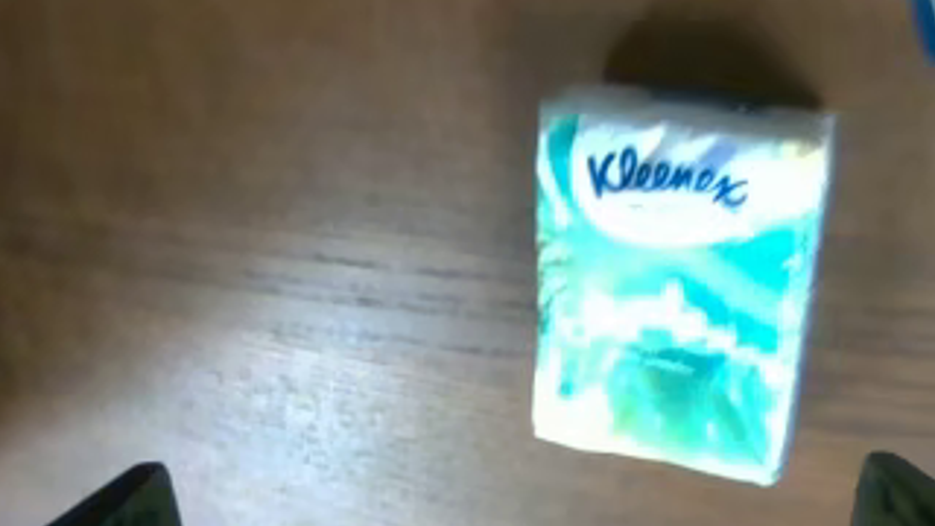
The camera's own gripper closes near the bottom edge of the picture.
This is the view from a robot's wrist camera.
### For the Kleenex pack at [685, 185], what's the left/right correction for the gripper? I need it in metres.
0.029 m right or so.

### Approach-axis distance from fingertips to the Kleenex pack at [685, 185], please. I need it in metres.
0.079 m along the approach axis.

